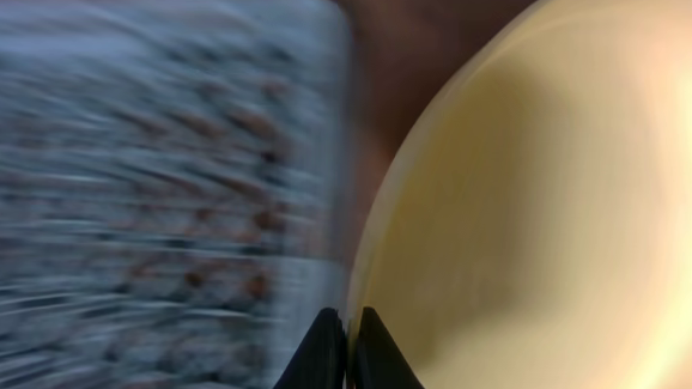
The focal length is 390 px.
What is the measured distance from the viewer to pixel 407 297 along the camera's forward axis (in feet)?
0.320

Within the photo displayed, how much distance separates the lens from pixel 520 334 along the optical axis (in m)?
0.116

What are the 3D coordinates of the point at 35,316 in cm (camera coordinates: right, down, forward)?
(-26.9, 10.6, 32.9)

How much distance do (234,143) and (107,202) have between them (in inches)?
4.85

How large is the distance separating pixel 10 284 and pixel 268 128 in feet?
0.884

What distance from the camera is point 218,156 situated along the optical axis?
32.7 centimetres

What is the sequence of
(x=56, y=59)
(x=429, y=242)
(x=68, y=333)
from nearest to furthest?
(x=429, y=242) < (x=68, y=333) < (x=56, y=59)

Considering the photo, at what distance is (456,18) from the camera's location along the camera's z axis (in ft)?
1.056

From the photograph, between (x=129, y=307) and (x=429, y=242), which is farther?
(x=129, y=307)

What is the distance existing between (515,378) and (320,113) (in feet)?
0.804

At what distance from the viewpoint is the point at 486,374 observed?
11.3 centimetres

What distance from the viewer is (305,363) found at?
0.066m

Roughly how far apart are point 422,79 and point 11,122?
14.61 inches

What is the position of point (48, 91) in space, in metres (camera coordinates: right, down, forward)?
(-0.272, -0.094, 0.347)

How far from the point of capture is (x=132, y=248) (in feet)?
1.059

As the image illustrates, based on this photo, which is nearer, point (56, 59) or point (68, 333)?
point (68, 333)

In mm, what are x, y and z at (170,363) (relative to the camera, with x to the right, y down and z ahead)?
(-139, 134, 305)

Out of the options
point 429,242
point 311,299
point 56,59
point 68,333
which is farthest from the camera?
point 56,59

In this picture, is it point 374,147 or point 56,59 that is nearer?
point 374,147

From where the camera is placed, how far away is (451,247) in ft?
0.333

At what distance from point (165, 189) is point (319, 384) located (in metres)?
0.306

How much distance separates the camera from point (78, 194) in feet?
1.102

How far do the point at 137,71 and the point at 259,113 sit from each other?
4.80 inches
